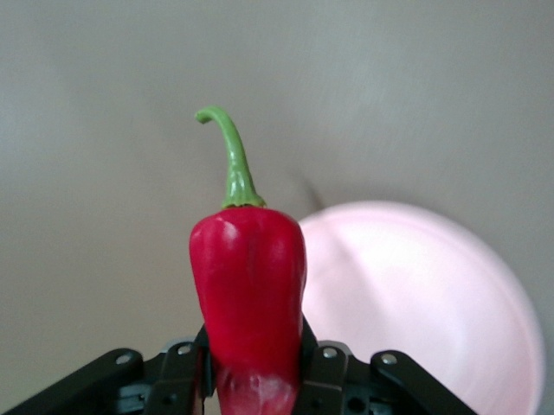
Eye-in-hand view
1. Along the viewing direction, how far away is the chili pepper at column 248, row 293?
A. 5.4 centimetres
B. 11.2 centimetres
B
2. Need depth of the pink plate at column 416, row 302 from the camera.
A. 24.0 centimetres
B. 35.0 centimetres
A
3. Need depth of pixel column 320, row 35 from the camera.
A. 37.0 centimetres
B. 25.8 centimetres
B
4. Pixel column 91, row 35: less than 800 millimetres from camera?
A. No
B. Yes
B
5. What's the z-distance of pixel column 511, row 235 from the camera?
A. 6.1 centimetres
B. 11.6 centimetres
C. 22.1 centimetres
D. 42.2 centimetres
C
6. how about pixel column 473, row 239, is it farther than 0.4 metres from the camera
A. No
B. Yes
A
